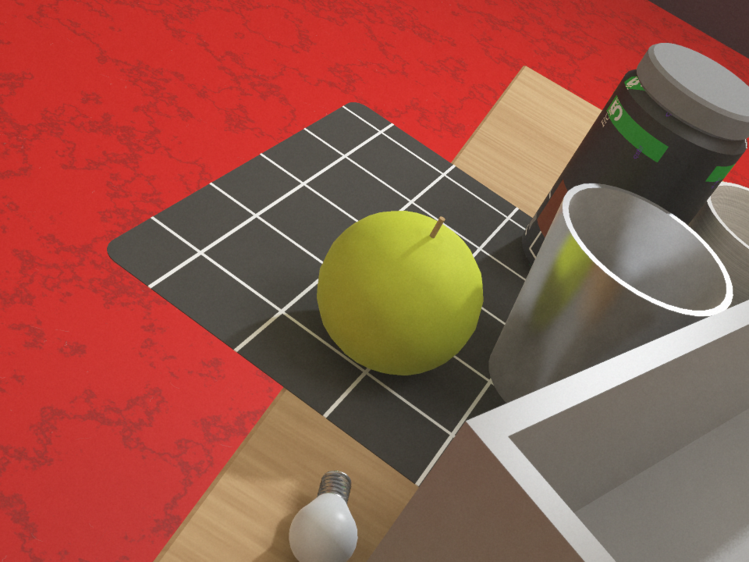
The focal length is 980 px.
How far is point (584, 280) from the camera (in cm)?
41.0
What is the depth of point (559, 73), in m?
2.748
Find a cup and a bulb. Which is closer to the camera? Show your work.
Cup: at (594, 304), depth ≈ 41.1 cm
Bulb: at (325, 524), depth ≈ 34.4 cm
Comparison: 34.4 < 41.1
Closer to the camera: bulb
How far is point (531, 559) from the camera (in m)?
0.256
